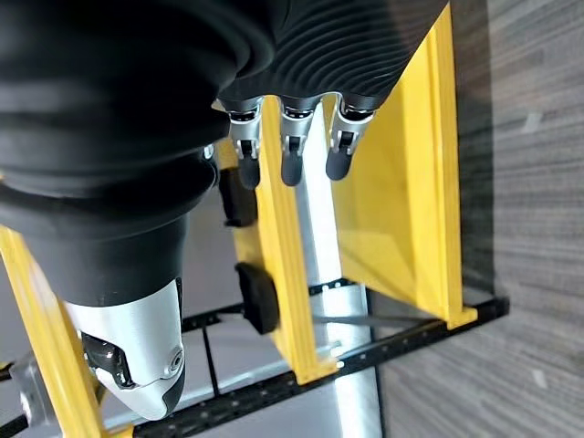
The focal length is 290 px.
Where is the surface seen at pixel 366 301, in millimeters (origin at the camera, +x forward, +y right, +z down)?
(1241, 377, 294)

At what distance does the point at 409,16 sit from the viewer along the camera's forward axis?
0.243 ft

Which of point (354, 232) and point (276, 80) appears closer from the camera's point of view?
point (276, 80)

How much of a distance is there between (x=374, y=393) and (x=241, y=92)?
59.36 inches

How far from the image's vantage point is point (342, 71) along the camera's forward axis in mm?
92

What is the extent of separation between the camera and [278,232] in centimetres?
44.5

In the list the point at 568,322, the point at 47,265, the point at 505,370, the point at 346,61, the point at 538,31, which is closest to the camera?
the point at 47,265

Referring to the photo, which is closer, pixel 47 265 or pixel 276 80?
pixel 47 265

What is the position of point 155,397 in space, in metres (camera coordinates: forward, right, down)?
(0.087, -0.037, 0.050)

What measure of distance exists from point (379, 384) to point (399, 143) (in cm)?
110.9

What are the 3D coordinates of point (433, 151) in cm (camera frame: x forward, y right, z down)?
(56.8, 30.5, -16.0)

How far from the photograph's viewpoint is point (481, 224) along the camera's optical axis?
0.709 metres

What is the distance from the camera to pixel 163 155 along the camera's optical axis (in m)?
0.054

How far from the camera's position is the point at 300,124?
0.150 meters

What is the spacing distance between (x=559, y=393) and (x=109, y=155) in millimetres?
924

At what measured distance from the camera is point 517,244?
63.9 cm

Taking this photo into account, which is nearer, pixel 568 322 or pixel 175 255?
pixel 175 255

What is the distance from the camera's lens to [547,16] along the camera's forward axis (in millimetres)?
503

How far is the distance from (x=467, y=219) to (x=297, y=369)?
576mm

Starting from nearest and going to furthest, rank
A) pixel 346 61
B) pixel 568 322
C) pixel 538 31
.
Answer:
pixel 346 61 → pixel 538 31 → pixel 568 322

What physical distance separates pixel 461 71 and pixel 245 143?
0.756 m

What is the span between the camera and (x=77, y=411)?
0.420 m

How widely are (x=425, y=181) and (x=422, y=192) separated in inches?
1.07
